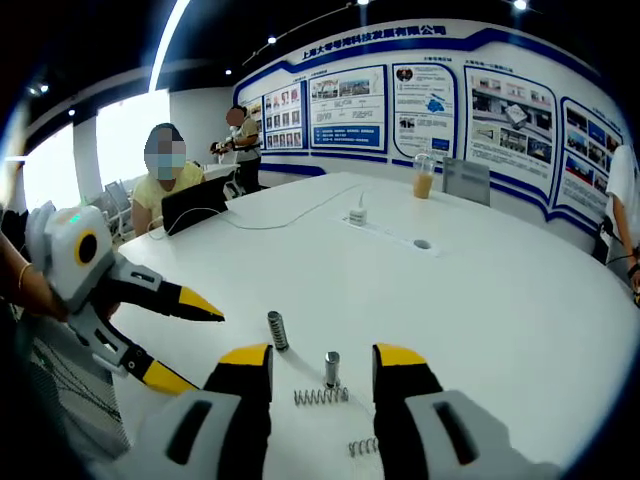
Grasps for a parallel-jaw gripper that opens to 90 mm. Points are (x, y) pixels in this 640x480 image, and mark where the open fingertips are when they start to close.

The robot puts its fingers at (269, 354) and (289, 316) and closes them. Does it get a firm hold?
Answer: Yes

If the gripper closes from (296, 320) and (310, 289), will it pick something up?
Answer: No

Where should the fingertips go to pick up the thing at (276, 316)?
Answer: [[272, 351], [285, 318]]

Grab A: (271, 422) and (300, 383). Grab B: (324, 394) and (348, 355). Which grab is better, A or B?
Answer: B

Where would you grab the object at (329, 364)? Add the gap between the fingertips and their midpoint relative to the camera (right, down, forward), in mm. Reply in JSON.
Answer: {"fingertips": [[325, 387], [340, 359]], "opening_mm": 34, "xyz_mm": [9, 115, 168]}

